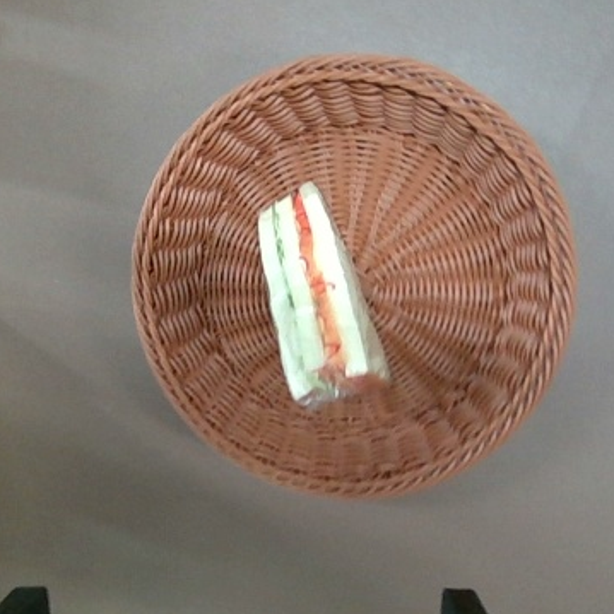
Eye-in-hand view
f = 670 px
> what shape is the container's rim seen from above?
The rim is round.
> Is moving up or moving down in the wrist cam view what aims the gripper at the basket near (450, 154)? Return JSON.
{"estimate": "up"}
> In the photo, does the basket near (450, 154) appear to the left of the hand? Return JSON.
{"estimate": false}
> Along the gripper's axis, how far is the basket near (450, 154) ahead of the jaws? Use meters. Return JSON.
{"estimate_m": 0.305}
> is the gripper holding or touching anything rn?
no, nothing
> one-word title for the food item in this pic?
Sandwich
